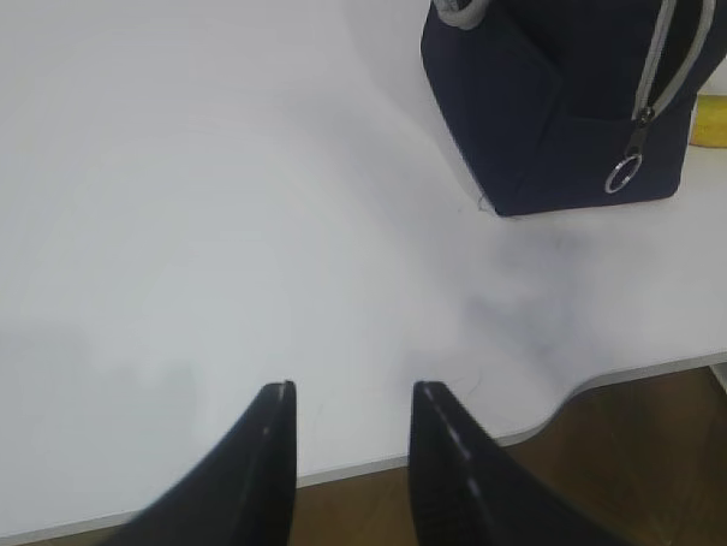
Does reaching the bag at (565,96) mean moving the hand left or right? Right.
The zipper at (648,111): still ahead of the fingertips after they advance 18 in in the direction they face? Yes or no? No.
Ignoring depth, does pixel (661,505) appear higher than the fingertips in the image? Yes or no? No.
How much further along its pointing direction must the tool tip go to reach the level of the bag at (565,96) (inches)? Roughly 11.4 in.
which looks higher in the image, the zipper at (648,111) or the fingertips The zipper at (648,111).
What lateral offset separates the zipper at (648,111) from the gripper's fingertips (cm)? Right 19.4 cm.
